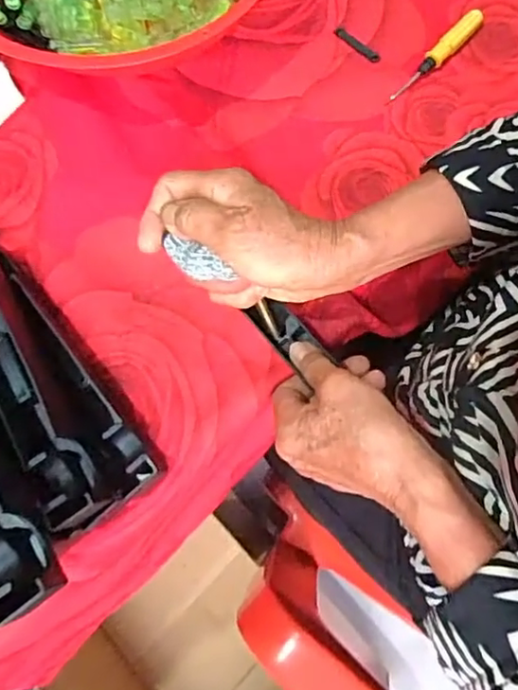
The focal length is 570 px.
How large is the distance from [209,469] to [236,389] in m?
0.06

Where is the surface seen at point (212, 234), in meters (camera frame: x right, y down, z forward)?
(-0.024, -0.060, 0.300)

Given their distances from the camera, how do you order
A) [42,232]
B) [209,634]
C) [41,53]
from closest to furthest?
[41,53], [42,232], [209,634]

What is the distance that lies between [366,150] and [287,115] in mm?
70

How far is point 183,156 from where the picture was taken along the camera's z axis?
17.00 inches

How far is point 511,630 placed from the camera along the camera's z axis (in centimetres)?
27.6

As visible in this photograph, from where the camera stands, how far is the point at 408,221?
0.32 m

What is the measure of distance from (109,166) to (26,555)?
9.77 inches

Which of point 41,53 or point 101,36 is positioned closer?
point 41,53

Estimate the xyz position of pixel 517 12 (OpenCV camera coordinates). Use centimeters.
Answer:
(22.9, -29.6, 43.6)

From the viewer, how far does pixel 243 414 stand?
390 mm

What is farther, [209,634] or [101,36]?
[209,634]

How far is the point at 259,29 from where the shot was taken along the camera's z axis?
1.448ft

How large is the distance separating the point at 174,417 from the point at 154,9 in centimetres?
31.0

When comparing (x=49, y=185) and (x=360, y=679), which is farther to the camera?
(x=49, y=185)

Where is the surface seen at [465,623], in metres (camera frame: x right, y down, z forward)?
(0.100, 0.129, 0.293)

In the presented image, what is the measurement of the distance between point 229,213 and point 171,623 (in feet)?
2.39

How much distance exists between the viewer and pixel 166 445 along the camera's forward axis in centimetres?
38.7

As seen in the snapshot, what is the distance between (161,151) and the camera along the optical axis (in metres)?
0.43

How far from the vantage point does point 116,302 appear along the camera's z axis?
15.98 inches

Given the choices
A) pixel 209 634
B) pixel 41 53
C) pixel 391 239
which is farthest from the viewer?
pixel 209 634

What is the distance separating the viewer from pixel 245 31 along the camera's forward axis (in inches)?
17.28

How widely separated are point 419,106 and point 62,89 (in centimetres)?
27.8
